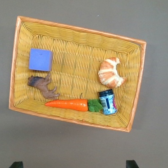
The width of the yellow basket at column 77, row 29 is 389mm.
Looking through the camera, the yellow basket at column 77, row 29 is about 504mm away.
